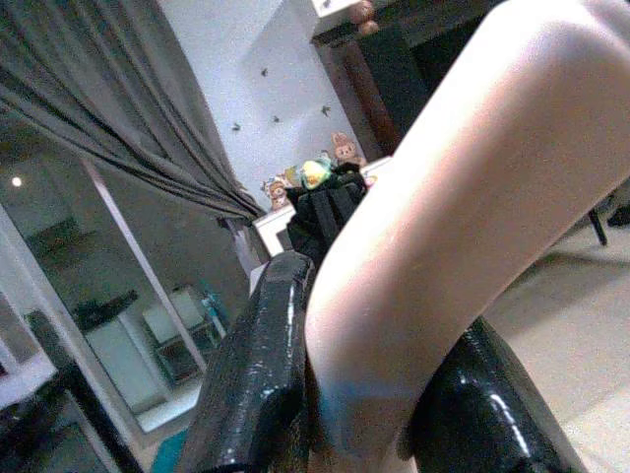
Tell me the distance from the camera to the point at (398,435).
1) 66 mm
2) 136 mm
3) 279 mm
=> 1
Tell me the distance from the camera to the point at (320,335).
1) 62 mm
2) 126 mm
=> 1
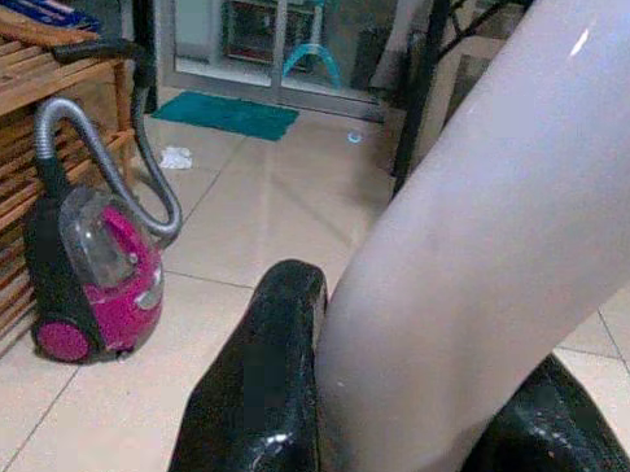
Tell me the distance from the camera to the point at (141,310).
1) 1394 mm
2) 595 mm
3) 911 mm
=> 3
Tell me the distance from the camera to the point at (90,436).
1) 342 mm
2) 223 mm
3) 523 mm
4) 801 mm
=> 4
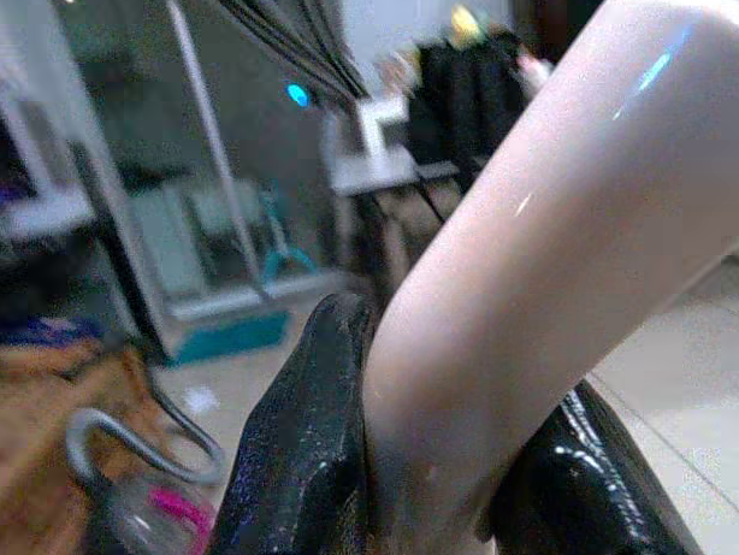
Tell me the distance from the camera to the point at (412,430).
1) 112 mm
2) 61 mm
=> 2
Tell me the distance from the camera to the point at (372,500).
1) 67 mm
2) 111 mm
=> 1
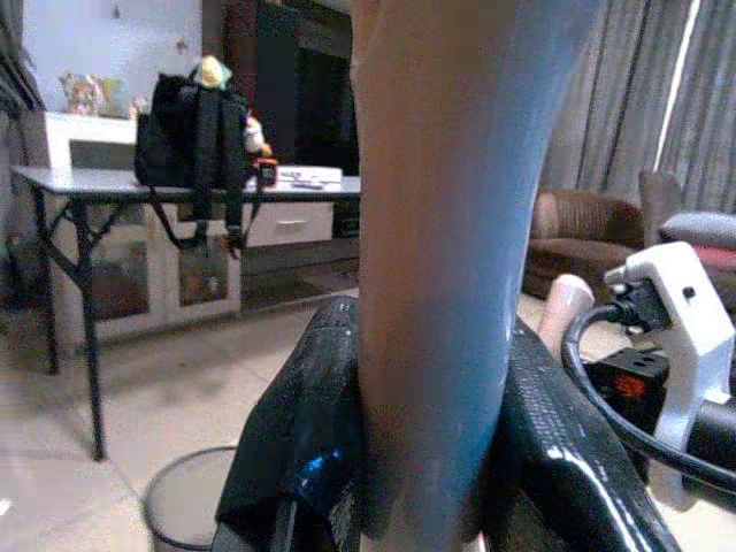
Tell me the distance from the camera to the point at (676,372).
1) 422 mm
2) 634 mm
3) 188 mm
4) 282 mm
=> 3
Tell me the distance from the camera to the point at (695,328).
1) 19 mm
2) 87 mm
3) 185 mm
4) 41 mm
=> 3
